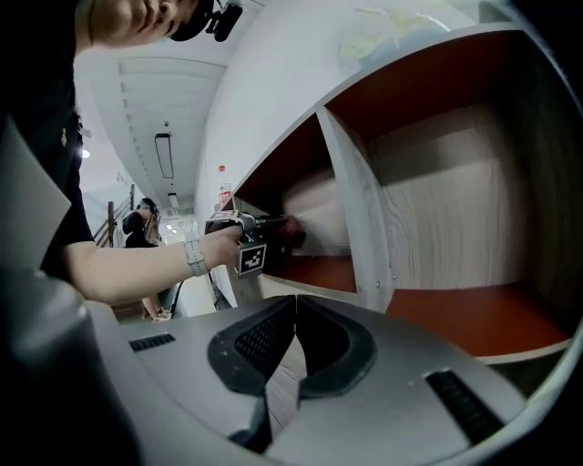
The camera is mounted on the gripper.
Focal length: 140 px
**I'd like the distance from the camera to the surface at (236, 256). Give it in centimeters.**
Approximately 22.7 cm

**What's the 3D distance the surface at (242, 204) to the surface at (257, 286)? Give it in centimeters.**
Approximately 48.4 cm

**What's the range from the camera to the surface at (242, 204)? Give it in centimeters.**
Approximately 36.7 cm

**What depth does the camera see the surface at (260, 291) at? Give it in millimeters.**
Approximately 680 mm

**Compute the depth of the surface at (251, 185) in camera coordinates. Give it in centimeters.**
Approximately 31.3 cm

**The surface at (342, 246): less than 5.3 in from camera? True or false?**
False

